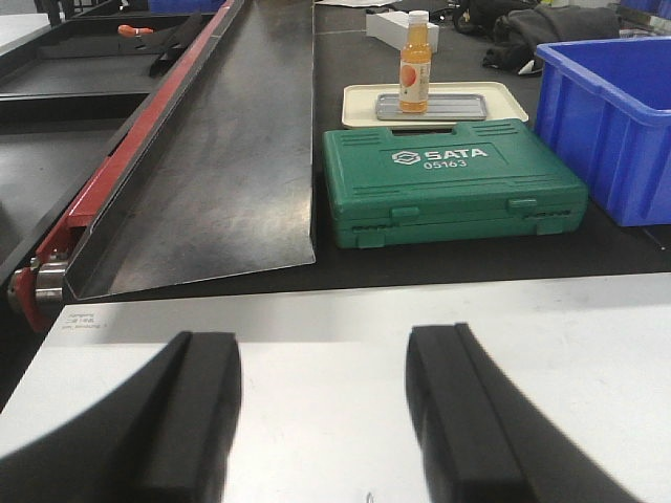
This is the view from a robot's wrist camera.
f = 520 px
Which one is more in the foreground, the point at <130, 68> or the point at <83, 355>? Tell me briefly.
Answer: The point at <83, 355>, by the look of it.
quick check: the point at <286, 79> or the point at <578, 236> closer to cam? Tell me briefly.
Answer: Should be the point at <578, 236>.
What is the distance between the camera and the point at <559, 198>? I need it in mm. Answer in a sentence.
Answer: I'd say 687 mm.
Need depth of the point at <377, 283> from the camera. I need it in mm. Tell me briefly.
Answer: Maybe 703 mm.
